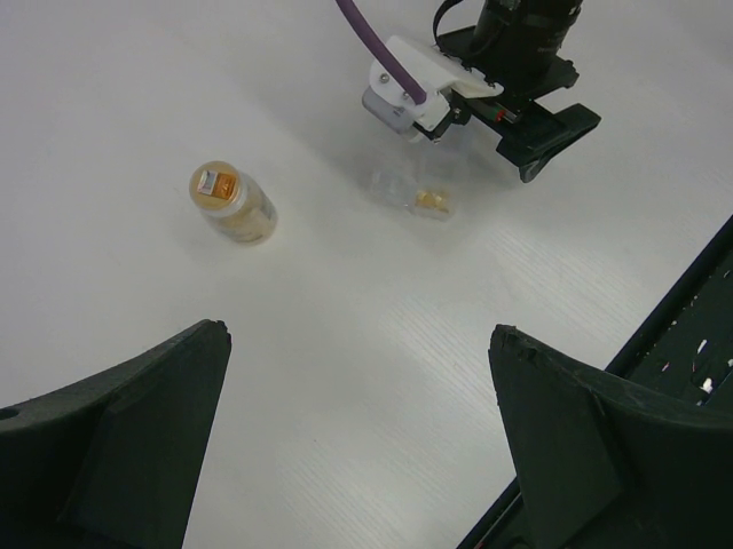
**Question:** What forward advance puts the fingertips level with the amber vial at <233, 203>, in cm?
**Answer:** 17.3 cm.

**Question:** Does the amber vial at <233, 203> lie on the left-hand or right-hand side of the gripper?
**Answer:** Left.

